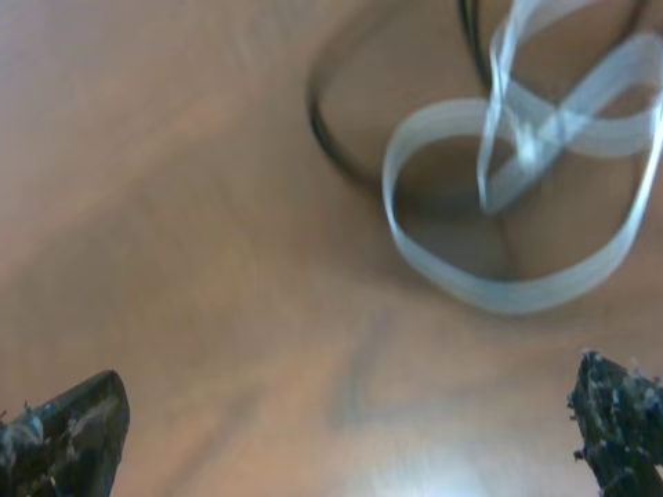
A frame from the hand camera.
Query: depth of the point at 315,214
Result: About 26.8 cm.
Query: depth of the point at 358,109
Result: About 27.2 cm.
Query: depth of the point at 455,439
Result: About 21.5 cm.
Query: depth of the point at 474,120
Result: About 24.4 cm.
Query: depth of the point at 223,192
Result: About 29.5 cm.
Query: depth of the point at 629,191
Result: About 21.0 cm.
